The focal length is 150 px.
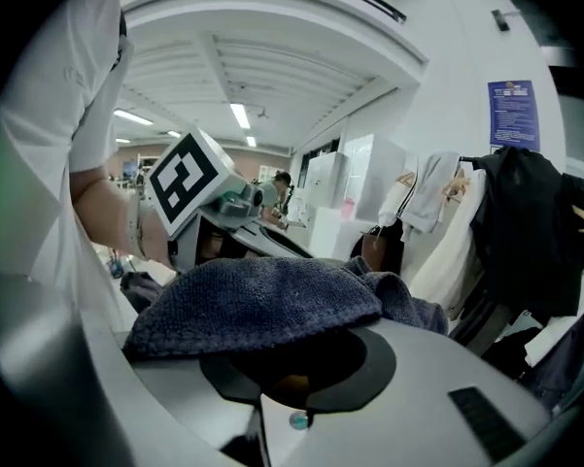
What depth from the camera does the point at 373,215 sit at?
1.074 meters

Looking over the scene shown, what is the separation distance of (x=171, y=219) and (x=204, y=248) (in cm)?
3.8

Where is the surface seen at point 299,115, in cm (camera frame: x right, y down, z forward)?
(12.7, -240.0, 248.2)

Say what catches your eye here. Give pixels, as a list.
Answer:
- dark blue-grey terry cloth (266, 301)

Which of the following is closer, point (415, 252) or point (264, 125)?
point (415, 252)

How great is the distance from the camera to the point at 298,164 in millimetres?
4348

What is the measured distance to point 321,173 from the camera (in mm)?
1542

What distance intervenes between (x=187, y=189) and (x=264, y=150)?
16.865ft

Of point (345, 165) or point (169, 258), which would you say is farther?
point (345, 165)

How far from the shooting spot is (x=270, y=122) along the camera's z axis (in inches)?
114.87

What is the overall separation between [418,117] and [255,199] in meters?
1.511

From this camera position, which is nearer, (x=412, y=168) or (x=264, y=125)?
(x=412, y=168)

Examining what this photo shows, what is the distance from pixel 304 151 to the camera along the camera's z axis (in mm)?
4186

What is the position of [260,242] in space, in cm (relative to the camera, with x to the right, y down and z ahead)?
(-2.8, 0.8, 12.9)

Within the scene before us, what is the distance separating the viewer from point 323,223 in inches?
50.89

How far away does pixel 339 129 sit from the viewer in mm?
2304

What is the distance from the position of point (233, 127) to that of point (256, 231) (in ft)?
14.929

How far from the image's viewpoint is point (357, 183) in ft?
3.480
